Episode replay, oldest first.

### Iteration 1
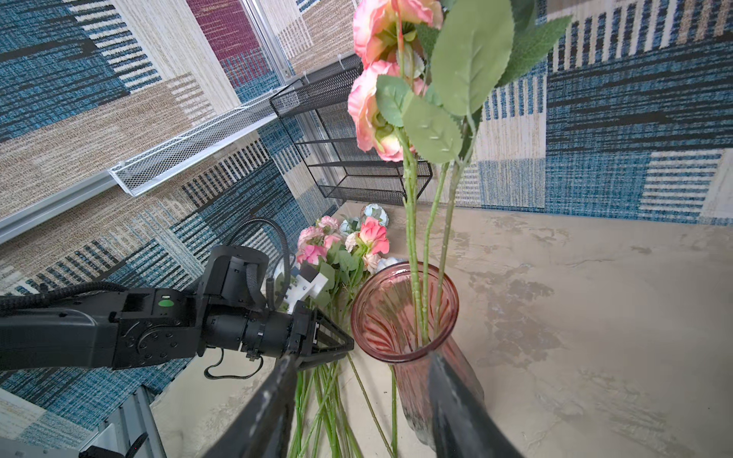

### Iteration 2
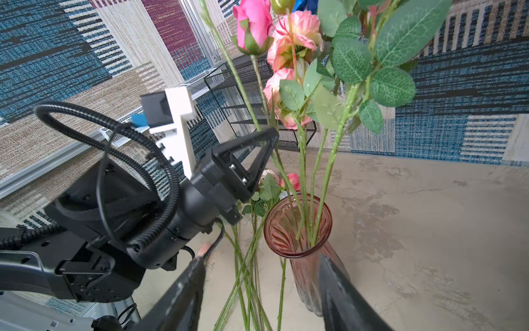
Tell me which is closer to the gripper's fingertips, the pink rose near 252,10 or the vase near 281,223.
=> The vase
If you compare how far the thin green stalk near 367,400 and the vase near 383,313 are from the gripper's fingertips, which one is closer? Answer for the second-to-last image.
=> The vase
